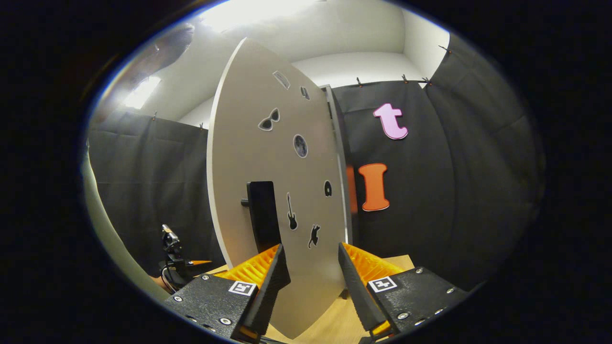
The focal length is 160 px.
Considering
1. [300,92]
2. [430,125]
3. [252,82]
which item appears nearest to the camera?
[252,82]

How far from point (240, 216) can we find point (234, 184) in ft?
0.125

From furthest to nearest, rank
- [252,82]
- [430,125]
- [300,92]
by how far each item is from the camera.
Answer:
[430,125], [300,92], [252,82]

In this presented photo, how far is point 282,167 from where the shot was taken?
210 mm

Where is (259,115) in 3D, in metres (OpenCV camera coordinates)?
(-0.064, -0.091, 0.183)

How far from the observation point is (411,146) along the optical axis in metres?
0.658

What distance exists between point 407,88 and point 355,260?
3.535ft

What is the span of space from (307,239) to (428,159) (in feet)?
2.552

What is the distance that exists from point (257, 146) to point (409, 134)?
810 millimetres

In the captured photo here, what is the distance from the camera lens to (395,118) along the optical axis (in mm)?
695

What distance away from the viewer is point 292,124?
248mm

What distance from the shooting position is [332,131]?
410mm

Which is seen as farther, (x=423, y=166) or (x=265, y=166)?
(x=423, y=166)

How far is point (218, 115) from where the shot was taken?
129 mm

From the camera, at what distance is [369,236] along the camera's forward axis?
712 mm

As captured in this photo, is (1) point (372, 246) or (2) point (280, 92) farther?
(1) point (372, 246)

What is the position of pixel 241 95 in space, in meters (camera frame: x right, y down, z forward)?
(-0.084, -0.116, 0.158)

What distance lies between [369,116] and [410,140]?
10.76 inches

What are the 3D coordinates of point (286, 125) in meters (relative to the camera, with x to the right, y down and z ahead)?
(-0.033, -0.092, 0.232)

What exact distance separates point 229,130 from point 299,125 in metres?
0.148

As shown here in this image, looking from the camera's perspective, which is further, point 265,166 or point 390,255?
point 390,255

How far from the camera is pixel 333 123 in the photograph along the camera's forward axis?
410 millimetres

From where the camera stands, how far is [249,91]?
6.71 inches
